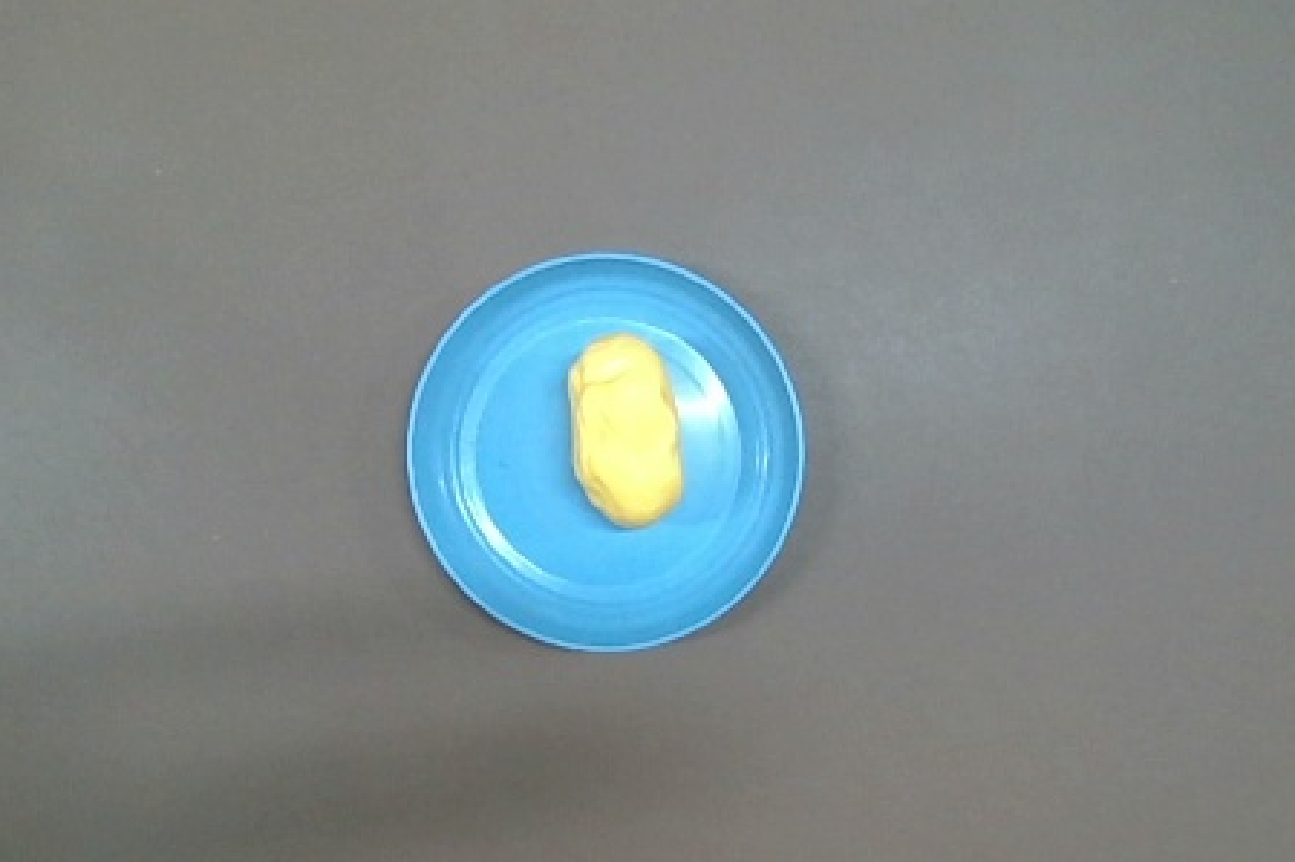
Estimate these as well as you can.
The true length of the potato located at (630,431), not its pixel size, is 3.6 inches.
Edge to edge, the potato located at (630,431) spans 2.0 inches.
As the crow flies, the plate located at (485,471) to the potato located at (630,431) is 3.7 inches.
